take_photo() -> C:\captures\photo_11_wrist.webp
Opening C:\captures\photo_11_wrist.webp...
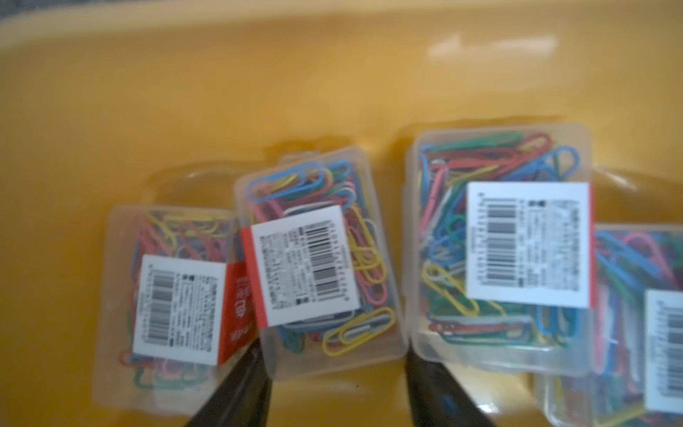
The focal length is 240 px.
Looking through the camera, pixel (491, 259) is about 7.3 cm away.
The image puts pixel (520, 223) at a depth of 7.1 cm.
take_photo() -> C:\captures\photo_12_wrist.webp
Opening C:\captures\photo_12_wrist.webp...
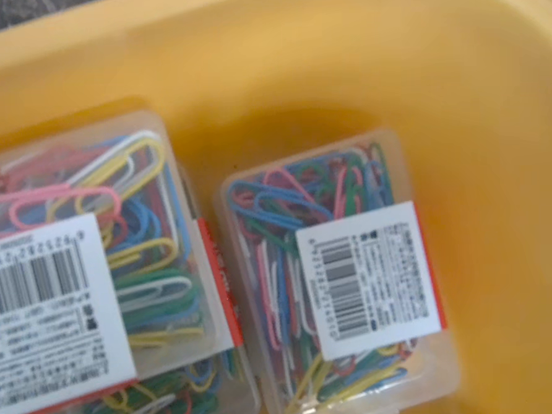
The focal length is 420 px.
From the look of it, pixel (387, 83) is 10.8 cm from the camera.
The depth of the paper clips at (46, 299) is 7.0 cm.
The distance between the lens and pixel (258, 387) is 10.9 cm.
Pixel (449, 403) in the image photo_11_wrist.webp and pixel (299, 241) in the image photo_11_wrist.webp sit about 5.9 cm from each other.
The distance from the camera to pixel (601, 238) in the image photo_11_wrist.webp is 7.3 cm.
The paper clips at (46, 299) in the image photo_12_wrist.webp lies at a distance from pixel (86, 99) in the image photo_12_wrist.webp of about 3.7 cm.
